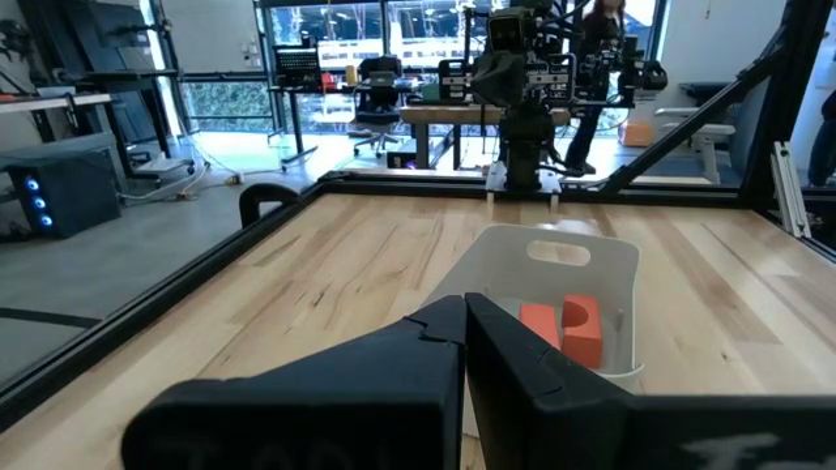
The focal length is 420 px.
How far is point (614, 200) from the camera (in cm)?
70.7
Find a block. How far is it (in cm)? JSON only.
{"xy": [581, 315], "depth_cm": 36.2}
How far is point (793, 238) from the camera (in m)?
0.569
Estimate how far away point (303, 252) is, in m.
0.562
